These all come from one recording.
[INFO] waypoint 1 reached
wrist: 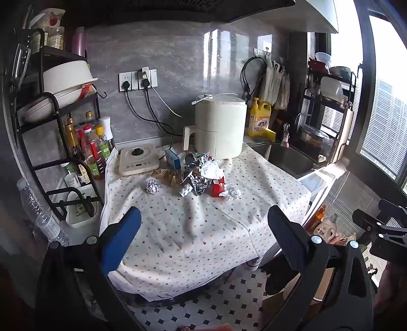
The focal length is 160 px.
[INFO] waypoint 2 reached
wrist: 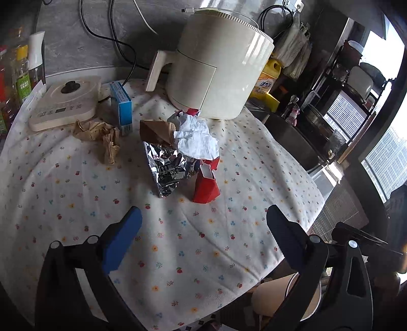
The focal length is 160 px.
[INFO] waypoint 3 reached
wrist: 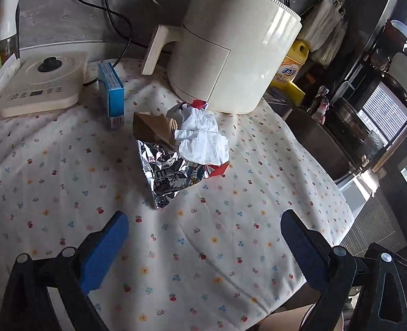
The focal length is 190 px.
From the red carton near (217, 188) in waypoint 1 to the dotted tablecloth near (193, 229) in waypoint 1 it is 15 centimeters.
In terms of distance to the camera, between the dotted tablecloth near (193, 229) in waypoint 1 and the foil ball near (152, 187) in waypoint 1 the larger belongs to the foil ball.
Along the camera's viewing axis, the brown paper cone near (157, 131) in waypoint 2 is 21 centimeters out.
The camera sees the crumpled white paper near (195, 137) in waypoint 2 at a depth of 23 centimeters.
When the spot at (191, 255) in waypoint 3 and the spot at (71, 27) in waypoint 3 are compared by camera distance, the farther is the spot at (71, 27) in waypoint 3.
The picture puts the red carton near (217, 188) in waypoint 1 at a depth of 48 centimeters.
